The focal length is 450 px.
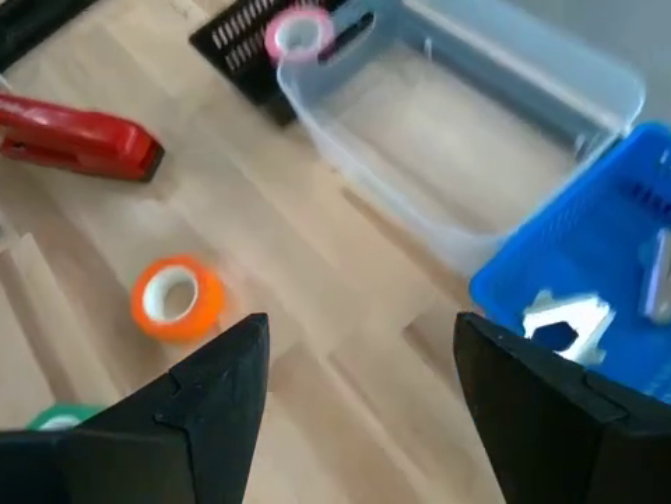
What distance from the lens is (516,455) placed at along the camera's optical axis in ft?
0.261

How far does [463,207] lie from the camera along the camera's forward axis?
1.103 ft

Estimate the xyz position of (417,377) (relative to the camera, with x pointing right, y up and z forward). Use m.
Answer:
(0.053, -0.082, 0.296)

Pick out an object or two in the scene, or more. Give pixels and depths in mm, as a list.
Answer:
- blue bin (610, 266): 297 mm

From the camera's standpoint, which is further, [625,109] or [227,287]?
[227,287]

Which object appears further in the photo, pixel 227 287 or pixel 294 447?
pixel 227 287

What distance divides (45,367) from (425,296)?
0.986ft

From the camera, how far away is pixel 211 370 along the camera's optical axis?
2.90 inches

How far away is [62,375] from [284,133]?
26.5 cm

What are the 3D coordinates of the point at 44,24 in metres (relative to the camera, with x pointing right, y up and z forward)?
(-0.331, 0.258, 0.499)

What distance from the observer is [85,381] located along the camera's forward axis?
338 millimetres

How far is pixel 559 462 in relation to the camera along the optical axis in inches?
2.66

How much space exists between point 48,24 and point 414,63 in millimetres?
421

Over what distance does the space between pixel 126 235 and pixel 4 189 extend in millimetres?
159

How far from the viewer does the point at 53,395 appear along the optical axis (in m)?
0.339

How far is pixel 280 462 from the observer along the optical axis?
29.1 centimetres

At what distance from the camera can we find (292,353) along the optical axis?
31.7 cm

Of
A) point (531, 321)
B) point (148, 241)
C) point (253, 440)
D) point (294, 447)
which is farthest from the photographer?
point (148, 241)
